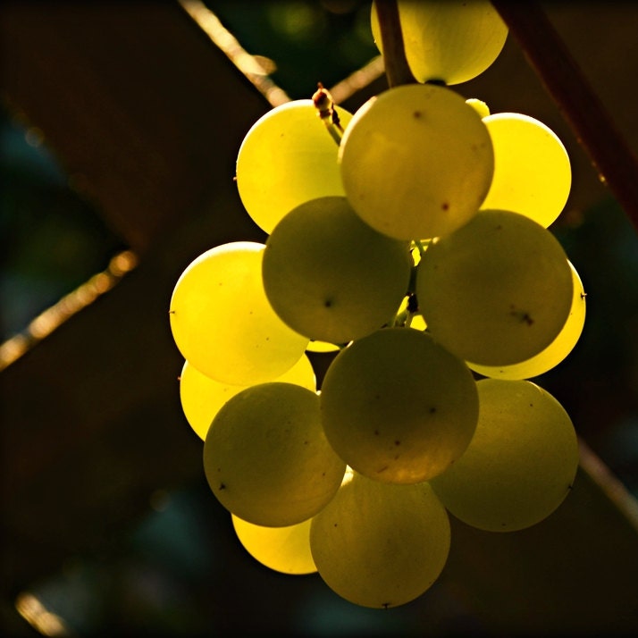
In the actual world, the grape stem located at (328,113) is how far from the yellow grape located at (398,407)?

0.035 m

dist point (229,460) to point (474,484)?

0.030 m

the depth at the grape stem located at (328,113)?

0.155 m

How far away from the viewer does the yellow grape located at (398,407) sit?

0.149 m

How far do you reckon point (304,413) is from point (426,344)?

0.020 m

